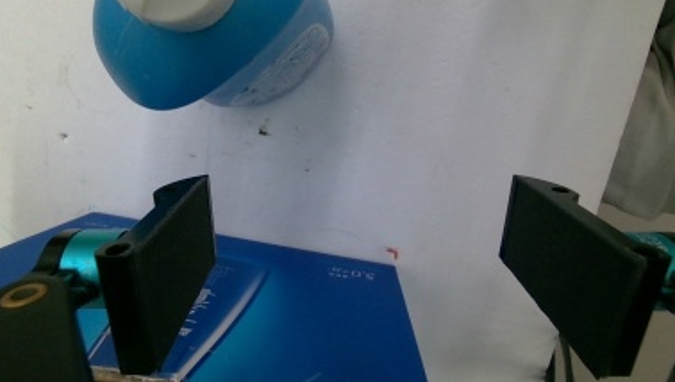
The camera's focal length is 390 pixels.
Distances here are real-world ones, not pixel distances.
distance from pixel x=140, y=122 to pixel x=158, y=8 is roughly 21.9 cm
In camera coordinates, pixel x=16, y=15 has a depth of 27.0 cm.
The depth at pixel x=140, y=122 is 28.6 cm.
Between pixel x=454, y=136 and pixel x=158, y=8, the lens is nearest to pixel x=158, y=8.
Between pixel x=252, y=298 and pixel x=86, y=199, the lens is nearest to pixel x=252, y=298.
